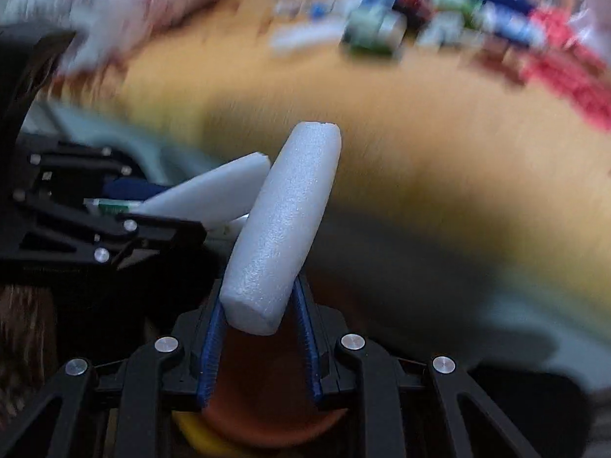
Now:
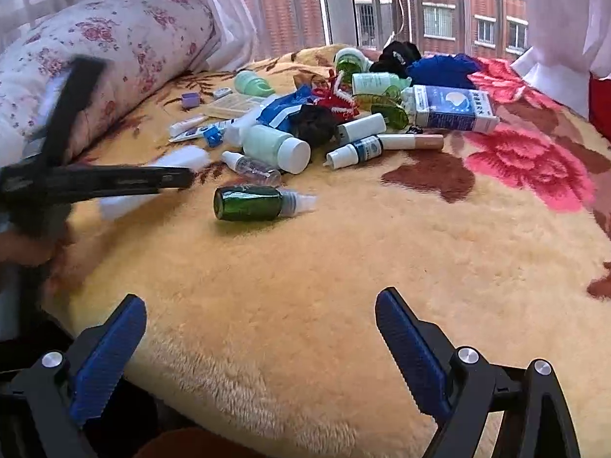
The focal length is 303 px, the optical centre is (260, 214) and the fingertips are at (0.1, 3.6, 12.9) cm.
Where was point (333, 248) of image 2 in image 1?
[431, 88]
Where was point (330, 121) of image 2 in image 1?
[419, 14]
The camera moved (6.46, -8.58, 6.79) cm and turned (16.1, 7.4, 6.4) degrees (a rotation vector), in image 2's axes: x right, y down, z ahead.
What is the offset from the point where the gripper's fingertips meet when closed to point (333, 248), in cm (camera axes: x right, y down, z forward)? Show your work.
Same point in image 1: (431, 88)
Lens distortion: too large to triangulate
Depth: about 20.6 cm
Right of the camera: about 5.1 cm
Down from the camera: about 2.4 cm
From the fingertips = (right, down, depth) - fingertips = (5.1, 2.4, 20.6) - (0.1, 3.6, 12.9) = (5.0, -1.2, 7.7) cm
Would closing now pinch that exact spot? no
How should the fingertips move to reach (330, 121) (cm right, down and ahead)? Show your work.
Same point in image 1: (419, 14)
Lens distortion: too large to triangulate
Depth: about 32.3 cm
Right of the camera: about 7.9 cm
Down from the camera: about -10.4 cm
From the fingertips = (right, down, depth) - fingertips = (7.9, -10.4, 32.3) - (0.1, 3.6, 12.9) = (7.8, -14.0, 19.4) cm
Would closing now pinch that exact spot? no
